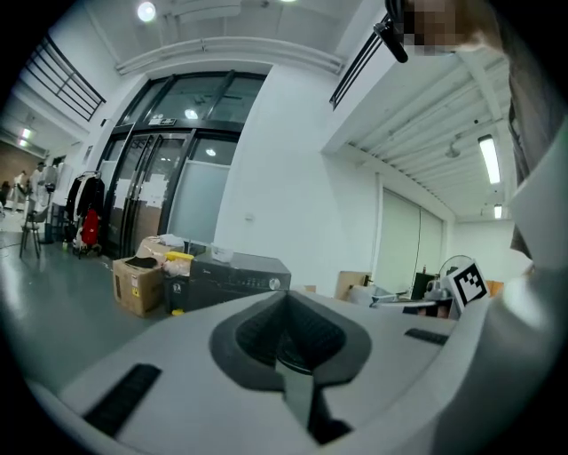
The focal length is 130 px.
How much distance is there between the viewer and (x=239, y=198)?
1.569 metres

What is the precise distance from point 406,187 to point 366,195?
1.229 metres

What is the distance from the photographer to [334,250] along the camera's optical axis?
1744mm

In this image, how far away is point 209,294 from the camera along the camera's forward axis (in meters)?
0.647

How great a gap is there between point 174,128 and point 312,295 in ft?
10.229

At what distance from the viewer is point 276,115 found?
1.699 m

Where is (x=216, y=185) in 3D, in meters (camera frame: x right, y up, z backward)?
(-1.031, 0.619, -1.861)

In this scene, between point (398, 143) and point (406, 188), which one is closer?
point (398, 143)

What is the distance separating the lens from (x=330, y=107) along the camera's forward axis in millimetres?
1884

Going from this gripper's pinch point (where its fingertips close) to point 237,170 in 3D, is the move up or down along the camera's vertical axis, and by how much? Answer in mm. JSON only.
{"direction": "up", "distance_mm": 762}

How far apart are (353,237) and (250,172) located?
1.672m

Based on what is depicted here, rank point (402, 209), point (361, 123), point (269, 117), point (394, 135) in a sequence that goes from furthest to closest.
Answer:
point (402, 209)
point (269, 117)
point (394, 135)
point (361, 123)

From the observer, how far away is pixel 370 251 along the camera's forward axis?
6.114 ft

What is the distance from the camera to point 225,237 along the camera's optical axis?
4.972ft

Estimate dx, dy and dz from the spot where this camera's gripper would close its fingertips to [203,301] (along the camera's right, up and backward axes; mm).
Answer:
(-467, -380, -529)

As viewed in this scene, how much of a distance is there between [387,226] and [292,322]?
274.6 cm

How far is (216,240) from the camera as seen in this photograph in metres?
1.491

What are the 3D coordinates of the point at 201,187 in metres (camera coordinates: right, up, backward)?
(-1.260, 0.585, -1.829)

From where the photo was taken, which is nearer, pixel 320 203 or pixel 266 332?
pixel 266 332

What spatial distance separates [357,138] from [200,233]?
2.710 metres

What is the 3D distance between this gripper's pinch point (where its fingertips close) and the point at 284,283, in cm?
68.8

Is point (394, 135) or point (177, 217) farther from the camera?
point (177, 217)

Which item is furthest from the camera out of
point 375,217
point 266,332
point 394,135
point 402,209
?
point 402,209

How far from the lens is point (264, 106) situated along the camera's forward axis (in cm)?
167.9

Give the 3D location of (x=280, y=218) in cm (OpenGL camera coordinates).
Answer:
(-3.9, 9.7, -164.2)

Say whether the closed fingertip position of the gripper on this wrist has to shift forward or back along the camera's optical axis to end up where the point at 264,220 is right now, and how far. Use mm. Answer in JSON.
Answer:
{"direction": "forward", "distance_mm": 1499}

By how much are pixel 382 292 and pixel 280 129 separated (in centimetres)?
278.1
